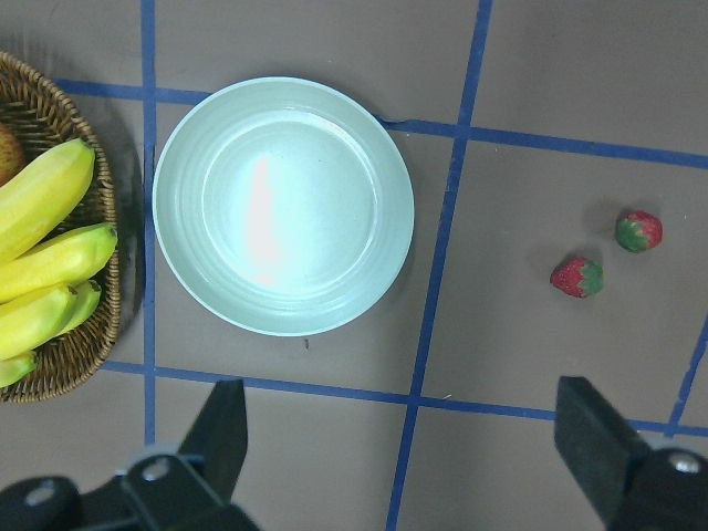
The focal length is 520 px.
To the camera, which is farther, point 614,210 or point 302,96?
point 614,210

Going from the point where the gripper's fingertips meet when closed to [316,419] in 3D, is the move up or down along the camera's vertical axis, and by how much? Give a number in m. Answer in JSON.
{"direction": "down", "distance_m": 0.104}

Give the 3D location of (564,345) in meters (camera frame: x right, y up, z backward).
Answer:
(0.175, -0.071, -0.448)

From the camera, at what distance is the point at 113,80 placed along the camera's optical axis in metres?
0.385

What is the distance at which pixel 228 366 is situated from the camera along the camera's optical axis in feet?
1.506

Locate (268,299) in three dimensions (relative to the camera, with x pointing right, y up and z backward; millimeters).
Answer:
(-78, -29, -424)

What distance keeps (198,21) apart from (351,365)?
298mm

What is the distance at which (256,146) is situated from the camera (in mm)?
391

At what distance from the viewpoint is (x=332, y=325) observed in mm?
415

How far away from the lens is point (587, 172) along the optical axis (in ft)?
1.320

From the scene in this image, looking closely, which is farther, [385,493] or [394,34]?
[385,493]

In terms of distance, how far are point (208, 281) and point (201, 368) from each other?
93 millimetres

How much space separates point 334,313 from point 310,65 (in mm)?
191

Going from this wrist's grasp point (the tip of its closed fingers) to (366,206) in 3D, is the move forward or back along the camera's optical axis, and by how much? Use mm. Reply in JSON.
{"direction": "forward", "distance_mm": 244}

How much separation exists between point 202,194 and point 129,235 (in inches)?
3.02

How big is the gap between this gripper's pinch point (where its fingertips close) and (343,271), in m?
0.263

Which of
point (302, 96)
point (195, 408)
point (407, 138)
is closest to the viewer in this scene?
point (302, 96)

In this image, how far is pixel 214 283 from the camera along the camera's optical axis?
415 mm

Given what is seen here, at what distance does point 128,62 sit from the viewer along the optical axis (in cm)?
38.1

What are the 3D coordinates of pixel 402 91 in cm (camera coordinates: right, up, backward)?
(2.9, 12.9, -38.5)

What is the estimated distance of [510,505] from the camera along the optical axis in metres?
0.502

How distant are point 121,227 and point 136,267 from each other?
0.115 ft

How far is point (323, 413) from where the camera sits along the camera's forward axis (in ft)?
1.550

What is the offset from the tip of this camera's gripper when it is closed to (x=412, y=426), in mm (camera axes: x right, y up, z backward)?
(34, -111, -317)

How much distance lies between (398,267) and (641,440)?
0.969 feet

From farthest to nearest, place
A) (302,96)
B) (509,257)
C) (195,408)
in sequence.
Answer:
(195,408) → (509,257) → (302,96)

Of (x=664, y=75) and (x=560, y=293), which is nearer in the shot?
(x=664, y=75)
